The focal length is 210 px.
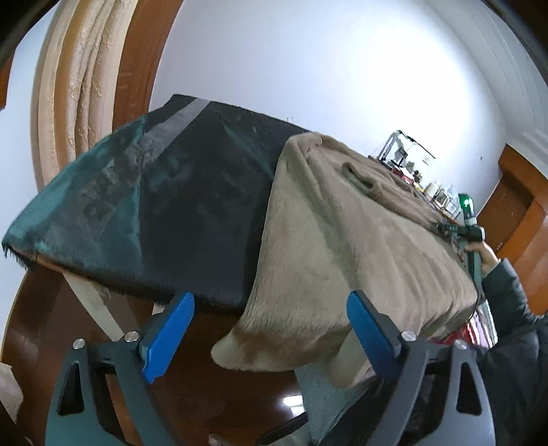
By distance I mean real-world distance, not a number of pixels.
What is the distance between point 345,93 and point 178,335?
1970 mm

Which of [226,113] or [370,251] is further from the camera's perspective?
[226,113]

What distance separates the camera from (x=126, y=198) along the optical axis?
0.140 m

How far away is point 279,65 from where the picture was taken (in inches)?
50.84

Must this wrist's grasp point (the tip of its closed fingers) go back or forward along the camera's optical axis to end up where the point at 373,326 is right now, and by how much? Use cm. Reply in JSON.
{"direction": "back", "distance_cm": 5.7}

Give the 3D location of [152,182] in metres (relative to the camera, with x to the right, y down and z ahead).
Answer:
(-0.112, -0.044, 0.167)

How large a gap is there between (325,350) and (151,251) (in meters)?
0.135

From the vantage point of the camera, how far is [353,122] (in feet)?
5.425

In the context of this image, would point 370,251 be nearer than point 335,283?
No

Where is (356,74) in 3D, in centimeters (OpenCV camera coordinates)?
(71.5, -133.7, 134.3)

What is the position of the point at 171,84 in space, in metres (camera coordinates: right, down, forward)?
(-0.868, -1.223, 1.296)

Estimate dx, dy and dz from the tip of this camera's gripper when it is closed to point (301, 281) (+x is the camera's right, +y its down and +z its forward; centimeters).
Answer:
(1.8, 0.0, 0.5)

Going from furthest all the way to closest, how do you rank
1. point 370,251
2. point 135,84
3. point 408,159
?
point 408,159
point 135,84
point 370,251

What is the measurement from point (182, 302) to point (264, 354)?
67 millimetres

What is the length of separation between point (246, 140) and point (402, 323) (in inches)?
13.70

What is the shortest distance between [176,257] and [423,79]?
249.5cm

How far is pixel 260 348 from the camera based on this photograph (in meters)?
0.116

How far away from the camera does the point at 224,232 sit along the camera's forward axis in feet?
0.521

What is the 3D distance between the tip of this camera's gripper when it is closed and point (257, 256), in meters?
0.029

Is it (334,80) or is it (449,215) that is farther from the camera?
(449,215)

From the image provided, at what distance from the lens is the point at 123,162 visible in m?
0.171

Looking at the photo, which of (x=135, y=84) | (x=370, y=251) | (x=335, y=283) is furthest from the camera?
(x=135, y=84)

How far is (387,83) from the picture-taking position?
1371 millimetres

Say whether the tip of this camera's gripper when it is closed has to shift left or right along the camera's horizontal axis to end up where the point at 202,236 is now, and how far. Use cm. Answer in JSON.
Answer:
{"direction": "left", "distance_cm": 5.1}

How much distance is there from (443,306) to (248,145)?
1.223ft

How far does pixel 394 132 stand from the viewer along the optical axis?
1710mm

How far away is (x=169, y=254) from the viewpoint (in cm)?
12.3
